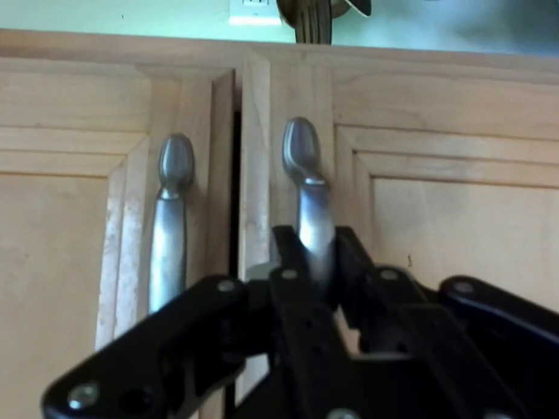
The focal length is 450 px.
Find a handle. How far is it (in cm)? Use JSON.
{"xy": [176, 155], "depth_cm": 19.8}
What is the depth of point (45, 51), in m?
0.227
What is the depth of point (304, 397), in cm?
7.4
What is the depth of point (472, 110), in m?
0.207
